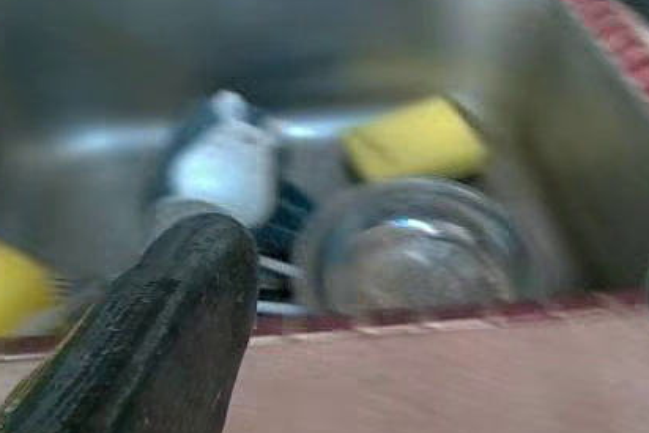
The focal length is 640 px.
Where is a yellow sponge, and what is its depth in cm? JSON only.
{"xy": [419, 140], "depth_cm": 48.5}
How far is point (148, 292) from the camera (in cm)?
7.4
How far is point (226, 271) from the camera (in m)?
0.089
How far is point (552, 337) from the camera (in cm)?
18.6
